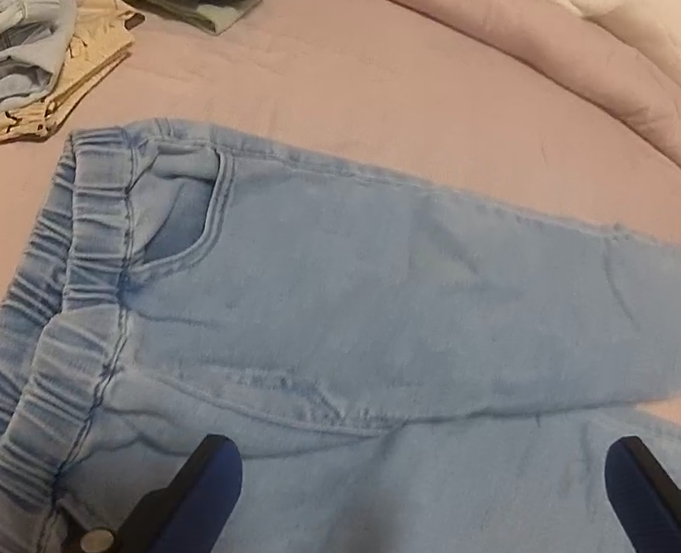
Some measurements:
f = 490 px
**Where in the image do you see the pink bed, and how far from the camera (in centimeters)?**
(349, 55), 42 centimeters

